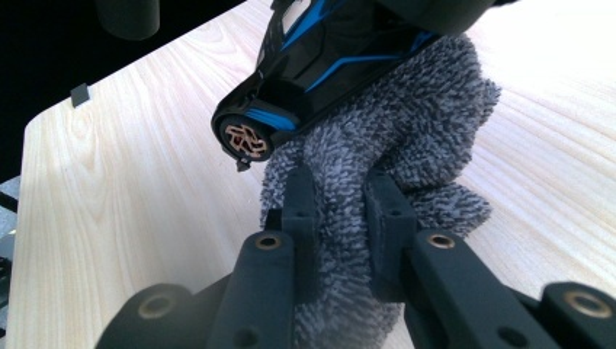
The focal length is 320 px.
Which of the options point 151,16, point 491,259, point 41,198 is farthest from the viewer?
point 41,198

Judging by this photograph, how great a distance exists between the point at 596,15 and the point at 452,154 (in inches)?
10.55

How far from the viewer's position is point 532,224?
164mm

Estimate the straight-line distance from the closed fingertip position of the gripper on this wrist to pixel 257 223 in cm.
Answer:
10.8

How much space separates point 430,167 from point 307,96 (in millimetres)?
42

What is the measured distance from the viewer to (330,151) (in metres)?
0.092

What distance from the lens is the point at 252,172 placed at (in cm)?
23.8

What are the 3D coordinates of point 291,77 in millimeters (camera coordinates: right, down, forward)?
(-5, -28, 91)

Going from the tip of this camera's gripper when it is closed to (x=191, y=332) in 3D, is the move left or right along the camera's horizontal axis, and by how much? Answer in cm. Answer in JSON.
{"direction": "left", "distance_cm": 2.8}

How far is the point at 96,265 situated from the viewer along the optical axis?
0.223 m

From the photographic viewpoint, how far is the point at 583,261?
14.9 cm

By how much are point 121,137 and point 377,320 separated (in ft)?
1.037

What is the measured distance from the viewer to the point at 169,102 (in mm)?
328

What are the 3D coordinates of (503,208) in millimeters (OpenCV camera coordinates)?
(108, 19, 173)

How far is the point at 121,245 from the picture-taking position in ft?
0.749

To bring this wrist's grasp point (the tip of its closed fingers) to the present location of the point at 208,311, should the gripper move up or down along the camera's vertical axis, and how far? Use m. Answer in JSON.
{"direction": "down", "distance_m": 0.019}

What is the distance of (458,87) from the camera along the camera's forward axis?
8.5cm

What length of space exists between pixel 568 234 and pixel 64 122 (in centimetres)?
46.7

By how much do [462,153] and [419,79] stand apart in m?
0.025

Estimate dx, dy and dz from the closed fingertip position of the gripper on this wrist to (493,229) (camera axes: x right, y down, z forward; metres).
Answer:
(0.091, 0.023, 0.056)

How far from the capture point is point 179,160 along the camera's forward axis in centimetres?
26.8

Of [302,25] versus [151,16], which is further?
[151,16]

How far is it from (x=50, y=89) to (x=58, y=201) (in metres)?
0.356

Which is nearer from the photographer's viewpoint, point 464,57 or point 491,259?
point 464,57

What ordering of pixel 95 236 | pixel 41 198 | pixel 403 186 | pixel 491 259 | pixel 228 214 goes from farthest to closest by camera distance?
1. pixel 41 198
2. pixel 95 236
3. pixel 228 214
4. pixel 491 259
5. pixel 403 186

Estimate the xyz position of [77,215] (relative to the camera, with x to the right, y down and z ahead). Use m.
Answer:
(-0.190, 0.035, 0.259)
